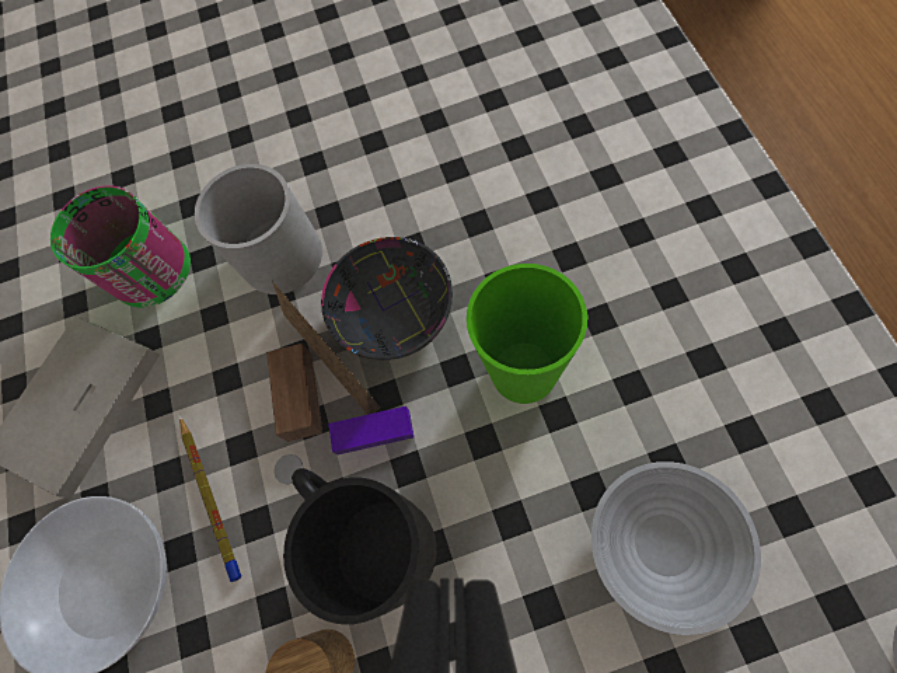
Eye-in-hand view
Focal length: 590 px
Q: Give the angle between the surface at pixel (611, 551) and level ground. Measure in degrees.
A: 41 deg
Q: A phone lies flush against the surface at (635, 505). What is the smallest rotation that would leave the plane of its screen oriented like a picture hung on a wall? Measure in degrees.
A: 52 deg
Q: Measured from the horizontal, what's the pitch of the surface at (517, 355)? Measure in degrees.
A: 0 deg
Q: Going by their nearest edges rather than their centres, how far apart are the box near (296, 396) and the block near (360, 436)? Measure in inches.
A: 0.3 in
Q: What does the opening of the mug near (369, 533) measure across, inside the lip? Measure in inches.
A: 2.7 in
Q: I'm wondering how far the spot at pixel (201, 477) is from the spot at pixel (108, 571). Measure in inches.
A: 3.6 in
